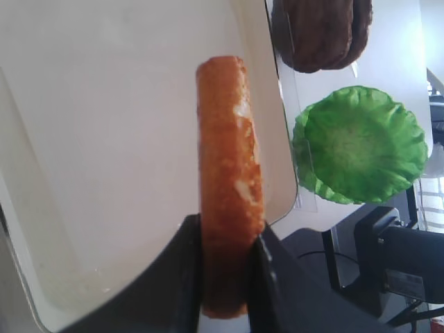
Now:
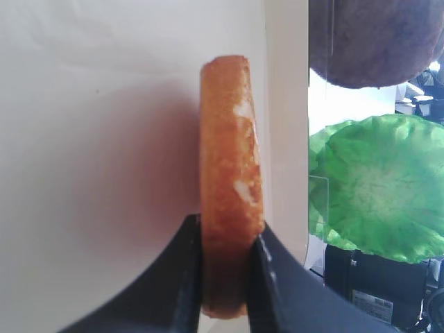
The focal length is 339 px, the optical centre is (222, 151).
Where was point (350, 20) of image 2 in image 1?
[300, 28]
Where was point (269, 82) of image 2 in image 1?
[251, 74]
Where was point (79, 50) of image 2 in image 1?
[126, 51]
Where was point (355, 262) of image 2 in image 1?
[382, 240]
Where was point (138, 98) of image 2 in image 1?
[156, 75]
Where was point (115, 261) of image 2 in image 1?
[147, 158]
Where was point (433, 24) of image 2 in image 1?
[343, 19]
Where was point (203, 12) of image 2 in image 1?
[194, 32]
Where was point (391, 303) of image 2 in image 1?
[421, 278]
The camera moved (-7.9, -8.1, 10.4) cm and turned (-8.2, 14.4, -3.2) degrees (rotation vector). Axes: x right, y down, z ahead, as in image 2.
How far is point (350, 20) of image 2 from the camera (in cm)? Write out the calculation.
In image 1: (300, 28)
Lens distortion: small
Without the rotation = (300, 28) rotated by (8.2, -14.4, 3.2) degrees = (224, -23)
Parallax in x = 224 − 350 = -126 px
Pixels from centre = 224 − 222 = 2 px
Depth = (focal length × move right − pixels from centre × move ahead) / parallax = (339 × (-7.9) − 2 × 10.4) / (-126) = (-2678.1 − 20.8) / (-126) = -2698.9 / (-126) = 21.4 cm
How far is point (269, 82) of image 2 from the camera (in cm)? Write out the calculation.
In image 1: (251, 74)
Lens distortion: small
Without the rotation = (251, 74) rotated by (8.2, -14.4, 3.2) degrees = (170, 19)
Parallax in x = 170 − 269 = -99 px
Pixels from centre = 170 − 222 = -52 px
Depth = (focal length × move right − pixels from centre × move ahead) / parallax = (339 × (-7.9) − (-52) × 10.4) / (-99) = (-2678.1 − (-540.8)) / (-99) = -2137.3 / (-99) = 21.6 cm
